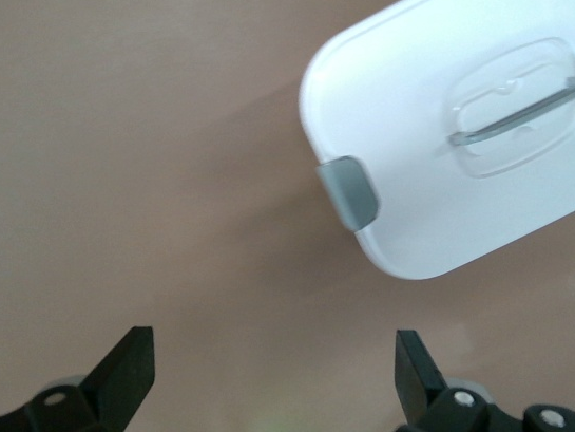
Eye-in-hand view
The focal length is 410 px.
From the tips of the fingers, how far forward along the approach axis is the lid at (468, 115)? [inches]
7.3 in

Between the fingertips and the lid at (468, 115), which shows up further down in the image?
The fingertips

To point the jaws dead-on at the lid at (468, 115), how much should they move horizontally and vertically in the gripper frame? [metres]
Right: 0.149 m; up: 0.103 m

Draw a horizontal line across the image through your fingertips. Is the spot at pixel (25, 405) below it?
Yes

